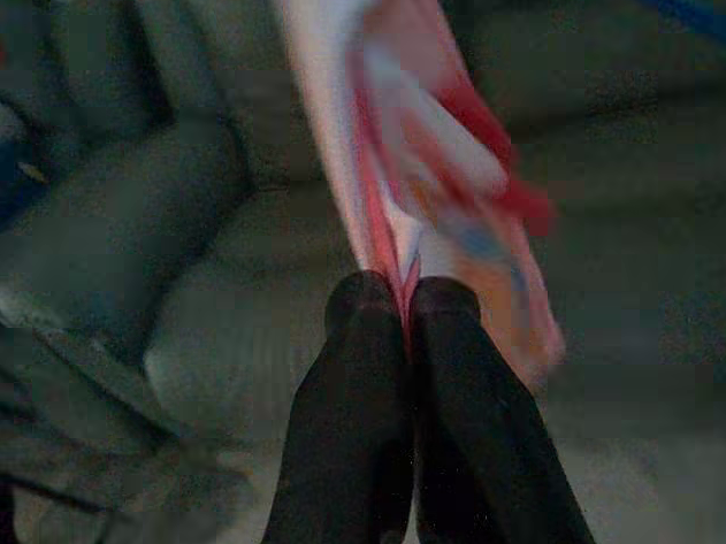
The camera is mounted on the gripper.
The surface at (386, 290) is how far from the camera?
86 mm from the camera.
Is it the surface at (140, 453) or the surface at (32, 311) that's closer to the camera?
Closer: the surface at (32, 311)
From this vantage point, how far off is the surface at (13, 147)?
Looks like 963 mm.
